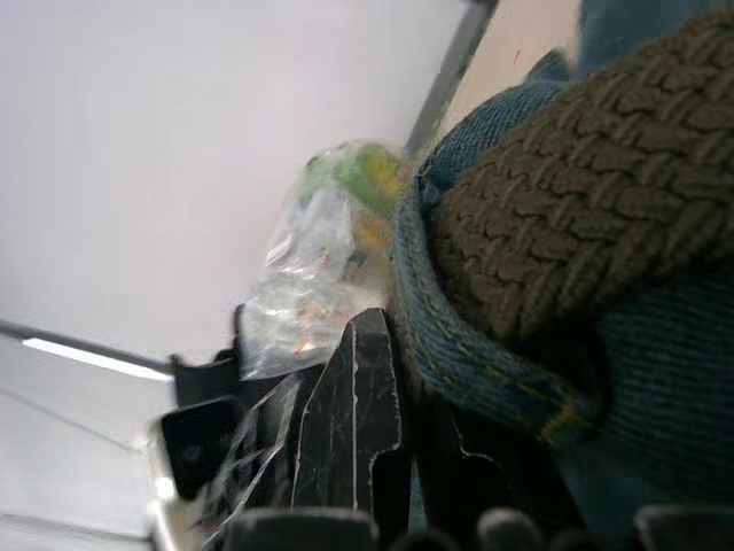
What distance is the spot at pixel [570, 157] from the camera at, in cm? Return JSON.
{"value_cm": 6.1}
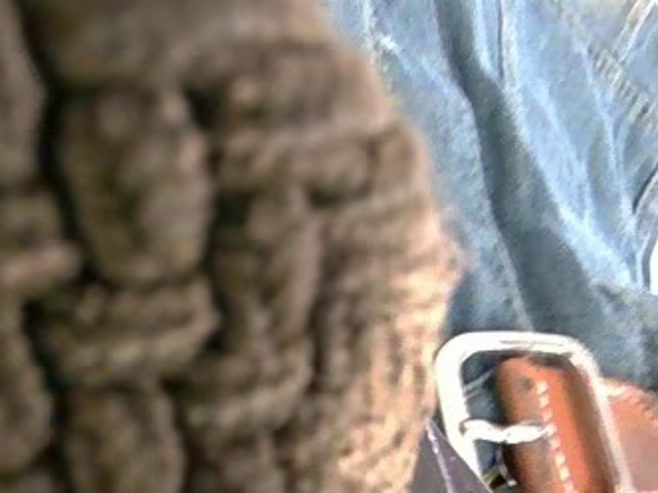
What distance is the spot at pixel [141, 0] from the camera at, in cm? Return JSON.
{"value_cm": 3.9}
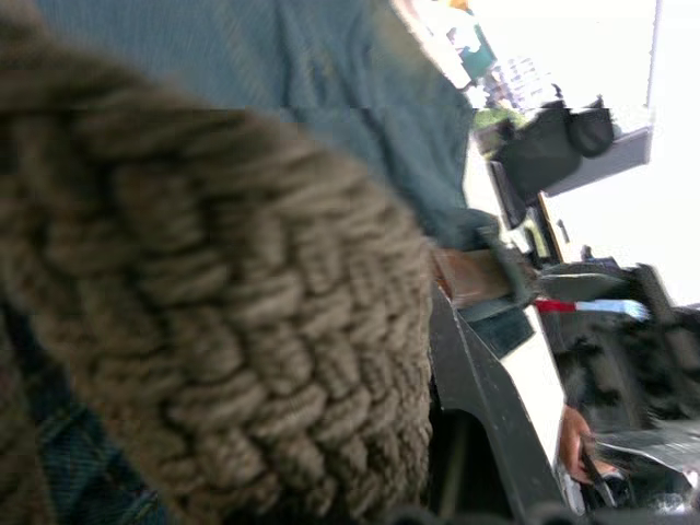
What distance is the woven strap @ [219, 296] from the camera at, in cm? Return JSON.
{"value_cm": 4.7}
